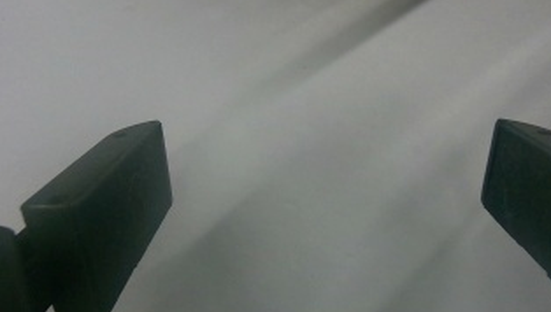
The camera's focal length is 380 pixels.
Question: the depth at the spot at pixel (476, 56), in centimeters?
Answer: Around 14.1 centimeters

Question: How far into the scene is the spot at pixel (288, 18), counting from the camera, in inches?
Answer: Around 6.1 inches

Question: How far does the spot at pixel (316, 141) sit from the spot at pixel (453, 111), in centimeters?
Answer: Around 5.0 centimeters

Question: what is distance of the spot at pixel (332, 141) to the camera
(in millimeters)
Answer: Around 125 millimeters

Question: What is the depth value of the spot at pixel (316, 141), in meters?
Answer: Around 0.125 meters

